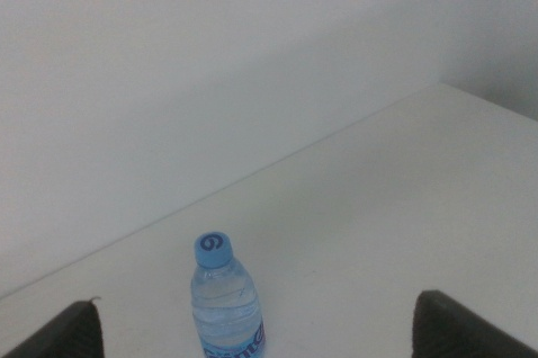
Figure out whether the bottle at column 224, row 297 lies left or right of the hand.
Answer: left
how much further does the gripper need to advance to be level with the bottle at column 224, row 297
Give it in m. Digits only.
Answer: 0.268
